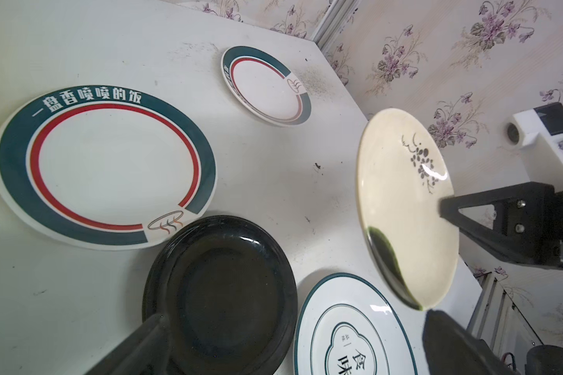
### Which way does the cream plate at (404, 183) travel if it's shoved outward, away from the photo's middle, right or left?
right

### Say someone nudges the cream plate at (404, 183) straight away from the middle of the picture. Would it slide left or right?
right

